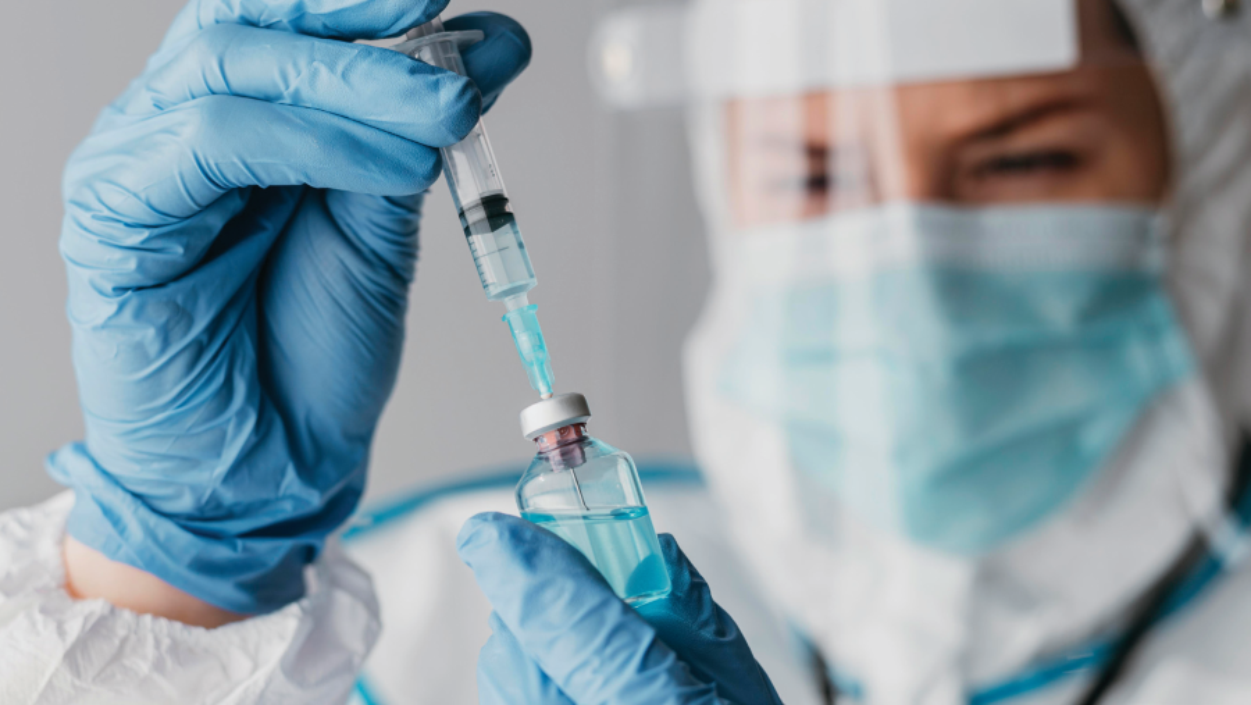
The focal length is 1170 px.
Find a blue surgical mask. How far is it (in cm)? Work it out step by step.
Position in the image: (957, 356)
Endpoints: (719, 377), (1186, 344)
Size in pixels = sqrt((1186 - 719)**2 + (377 - 344)**2) = 468 px
Real size ~ 16.5 cm
Distance = focal length * real size / size in pixels = 1170 * 16.5 / 468 = 41.2 cm
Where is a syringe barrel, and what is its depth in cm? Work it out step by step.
Position in the image: (476, 145)
Endpoints: (431, 20), (480, 203)
Size in pixels = sqrt((480 - 431)**2 + (203 - 20)**2) = 189 px
Real size ~ 3.9 cm
Distance = focal length * real size / size in pixels = 1170 * 3.9 / 189 = 24.1 cm
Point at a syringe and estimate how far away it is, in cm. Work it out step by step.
Position in the image: (487, 210)
Endpoints: (428, 24), (545, 396)
Size in pixels = sqrt((545 - 428)**2 + (396 - 24)**2) = 390 px
Real size ~ 7.8 cm
Distance = focal length * real size / size in pixels = 1170 * 7.8 / 390 = 23.4 cm
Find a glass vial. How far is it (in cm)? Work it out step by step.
Position in the image: (595, 509)
Endpoints: (541, 434), (660, 597)
Size in pixels = sqrt((660 - 541)**2 + (597 - 434)**2) = 202 px
Real size ~ 4.0 cm
Distance = focal length * real size / size in pixels = 1170 * 4.0 / 202 = 23.2 cm
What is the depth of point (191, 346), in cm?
25.5
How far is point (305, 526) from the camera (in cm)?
28.6
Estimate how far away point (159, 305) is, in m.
0.251
